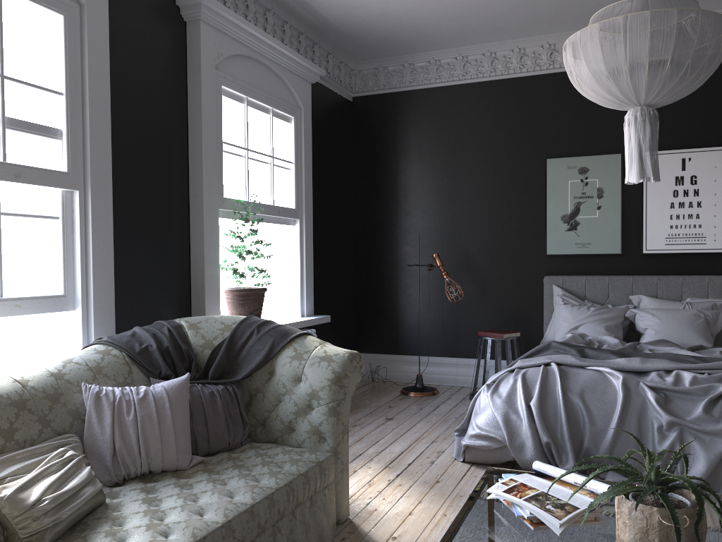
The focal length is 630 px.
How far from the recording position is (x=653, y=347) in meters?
5.33

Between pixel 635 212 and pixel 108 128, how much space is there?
5.23 m

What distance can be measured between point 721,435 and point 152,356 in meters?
3.40

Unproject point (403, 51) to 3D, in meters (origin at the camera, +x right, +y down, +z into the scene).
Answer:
(0.49, -2.69, 7.25)

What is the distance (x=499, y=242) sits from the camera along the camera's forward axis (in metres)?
7.15

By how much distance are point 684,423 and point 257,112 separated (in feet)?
13.7

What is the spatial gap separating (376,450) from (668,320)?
3093 millimetres

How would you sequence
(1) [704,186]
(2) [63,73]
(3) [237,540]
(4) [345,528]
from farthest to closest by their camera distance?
1. (1) [704,186]
2. (2) [63,73]
3. (4) [345,528]
4. (3) [237,540]

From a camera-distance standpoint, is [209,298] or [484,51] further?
[484,51]

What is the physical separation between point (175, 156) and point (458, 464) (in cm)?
309

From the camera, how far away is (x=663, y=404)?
4046 mm

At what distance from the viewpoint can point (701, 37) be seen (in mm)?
2872

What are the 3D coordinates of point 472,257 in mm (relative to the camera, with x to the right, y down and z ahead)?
(1293, -297, 7278)

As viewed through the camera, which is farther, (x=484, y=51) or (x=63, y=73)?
(x=484, y=51)

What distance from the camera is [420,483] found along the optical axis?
4.11m

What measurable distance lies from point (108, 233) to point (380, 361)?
14.5 ft

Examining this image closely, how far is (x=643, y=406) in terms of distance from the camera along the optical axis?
13.5 feet

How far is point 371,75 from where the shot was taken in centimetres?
764

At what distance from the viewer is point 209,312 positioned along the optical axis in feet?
16.0

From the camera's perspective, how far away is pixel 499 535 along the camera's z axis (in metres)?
2.03

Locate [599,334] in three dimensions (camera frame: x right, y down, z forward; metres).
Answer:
(2.30, 0.49, 6.02)

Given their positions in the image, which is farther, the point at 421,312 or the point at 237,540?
the point at 421,312

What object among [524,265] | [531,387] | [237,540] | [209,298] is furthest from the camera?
[524,265]
